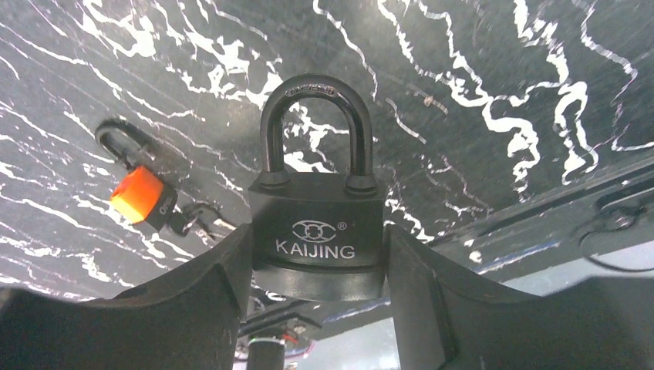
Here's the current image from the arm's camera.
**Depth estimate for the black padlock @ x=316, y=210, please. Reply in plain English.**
Close to 5.0 in.

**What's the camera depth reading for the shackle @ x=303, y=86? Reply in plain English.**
Roughly 4.5 in from the viewpoint.

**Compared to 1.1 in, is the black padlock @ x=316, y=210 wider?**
Yes

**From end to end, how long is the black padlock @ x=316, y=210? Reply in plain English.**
close to 3.4 in

